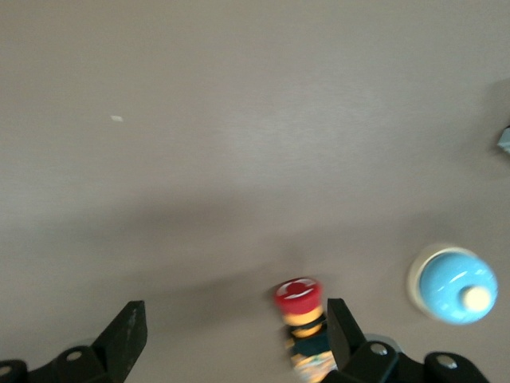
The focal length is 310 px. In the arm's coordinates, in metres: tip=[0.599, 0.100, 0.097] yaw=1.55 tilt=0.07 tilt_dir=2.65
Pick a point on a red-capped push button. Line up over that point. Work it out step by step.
Red-capped push button: at (301, 308)
Where the gripper would land: (239, 256)
Gap right in the image ~ 0.049 m
Gap up in the image ~ -0.034 m
Image right, in the arm's axes = (cos(yaw), sin(yaw)) = (cos(1.55), sin(1.55)) = (0.021, 1.000)
Image up, in the arm's axes = (-sin(yaw), cos(yaw)) = (-1.000, 0.021)
Move = gap right * image right + gap up * image up = 0.049 * (0.021, 1.000) + (-0.034) * (-1.000, 0.021) = (0.035, 0.048) m
Target = tip + move = (0.599, 0.100) + (0.035, 0.048) = (0.634, 0.148) m
Length of the move = sqrt(0.035**2 + 0.048**2) = 0.059 m
Lined up to begin with (within 0.02 m)? 0.059 >= 0.02, so no
